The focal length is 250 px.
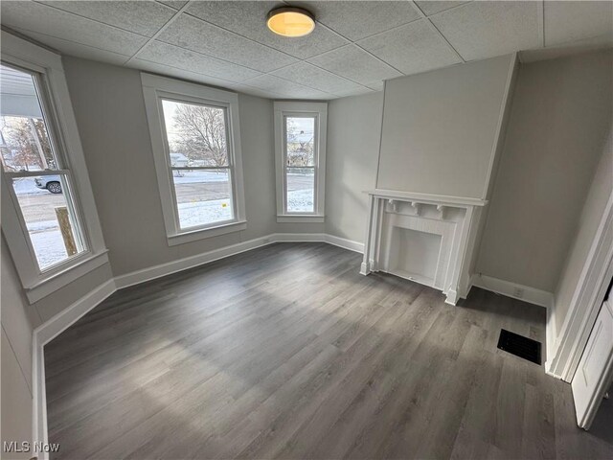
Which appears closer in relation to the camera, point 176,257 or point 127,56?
point 127,56

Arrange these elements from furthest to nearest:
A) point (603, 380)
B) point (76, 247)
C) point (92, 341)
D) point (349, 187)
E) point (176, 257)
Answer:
point (349, 187)
point (176, 257)
point (76, 247)
point (92, 341)
point (603, 380)

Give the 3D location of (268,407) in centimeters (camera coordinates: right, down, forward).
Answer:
(-24, 113, 158)

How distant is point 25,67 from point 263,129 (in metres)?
2.65

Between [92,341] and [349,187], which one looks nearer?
[92,341]

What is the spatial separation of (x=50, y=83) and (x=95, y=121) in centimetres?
41

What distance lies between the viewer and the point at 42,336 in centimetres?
205

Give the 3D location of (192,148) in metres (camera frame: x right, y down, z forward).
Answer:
(-1.56, -1.12, 3.38)

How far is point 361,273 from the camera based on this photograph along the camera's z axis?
345 centimetres

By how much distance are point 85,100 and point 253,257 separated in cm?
267

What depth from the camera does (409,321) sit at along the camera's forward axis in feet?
8.02

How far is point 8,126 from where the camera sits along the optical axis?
1.92m

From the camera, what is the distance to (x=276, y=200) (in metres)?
4.54

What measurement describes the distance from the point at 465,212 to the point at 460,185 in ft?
0.94

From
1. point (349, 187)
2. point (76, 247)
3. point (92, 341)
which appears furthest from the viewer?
point (349, 187)

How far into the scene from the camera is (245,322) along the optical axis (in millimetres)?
2396

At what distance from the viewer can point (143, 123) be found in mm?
2865

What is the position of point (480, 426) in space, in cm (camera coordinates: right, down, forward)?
(104, 118, 148)

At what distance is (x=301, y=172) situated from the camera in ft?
14.5

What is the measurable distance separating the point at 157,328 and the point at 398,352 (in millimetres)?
2161

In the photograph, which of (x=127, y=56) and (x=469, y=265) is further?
(x=469, y=265)

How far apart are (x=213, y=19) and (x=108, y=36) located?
0.94 metres

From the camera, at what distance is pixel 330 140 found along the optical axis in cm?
421
